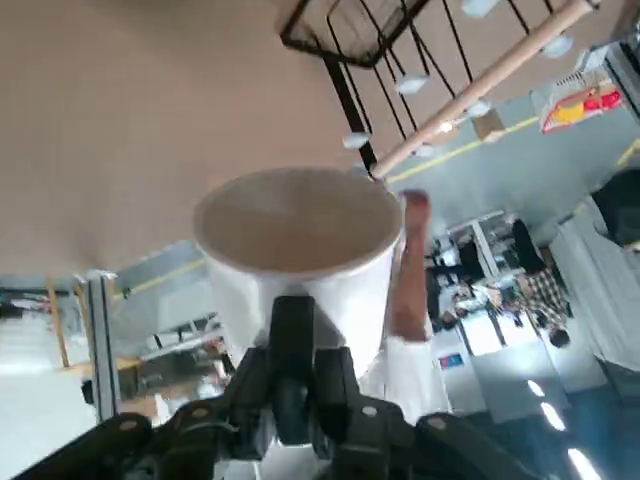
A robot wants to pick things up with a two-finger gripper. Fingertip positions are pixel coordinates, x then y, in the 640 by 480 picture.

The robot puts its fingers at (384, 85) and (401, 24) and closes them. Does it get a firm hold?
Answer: Yes

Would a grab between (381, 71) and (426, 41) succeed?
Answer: Yes

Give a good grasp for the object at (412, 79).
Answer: [[399, 72], [414, 36]]

